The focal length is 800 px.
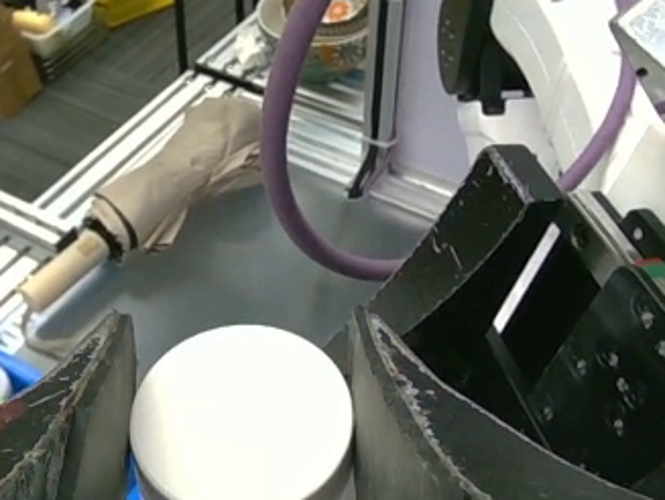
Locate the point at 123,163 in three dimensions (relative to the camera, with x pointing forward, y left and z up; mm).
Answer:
(891, 239, 99)

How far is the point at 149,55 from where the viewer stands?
239.5 cm

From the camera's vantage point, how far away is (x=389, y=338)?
0.437ft

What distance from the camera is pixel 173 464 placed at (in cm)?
12.6

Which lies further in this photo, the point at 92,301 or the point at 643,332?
the point at 92,301

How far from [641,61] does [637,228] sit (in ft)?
0.150

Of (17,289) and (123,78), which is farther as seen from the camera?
(123,78)

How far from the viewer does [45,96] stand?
2261mm

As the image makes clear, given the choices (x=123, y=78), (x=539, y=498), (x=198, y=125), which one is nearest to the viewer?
(x=539, y=498)

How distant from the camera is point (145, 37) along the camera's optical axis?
246.8 cm

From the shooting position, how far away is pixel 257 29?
1.032 meters

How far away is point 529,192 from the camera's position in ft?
0.564

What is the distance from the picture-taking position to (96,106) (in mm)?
2219

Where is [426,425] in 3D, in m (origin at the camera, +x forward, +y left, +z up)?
(0.096, -0.011, -0.021)

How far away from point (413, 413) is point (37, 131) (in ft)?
7.351

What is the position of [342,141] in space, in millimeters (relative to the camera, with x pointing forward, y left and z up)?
(919, -10, 126)

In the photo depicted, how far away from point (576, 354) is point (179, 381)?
87mm

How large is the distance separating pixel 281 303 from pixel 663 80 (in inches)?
25.17

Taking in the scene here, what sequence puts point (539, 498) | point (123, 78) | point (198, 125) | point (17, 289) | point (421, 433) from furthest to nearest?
point (123, 78)
point (198, 125)
point (17, 289)
point (421, 433)
point (539, 498)

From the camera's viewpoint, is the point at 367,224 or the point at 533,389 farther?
the point at 367,224

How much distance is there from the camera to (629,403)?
163 millimetres

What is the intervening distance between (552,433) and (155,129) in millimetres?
813

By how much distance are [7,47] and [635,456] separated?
7.379 feet
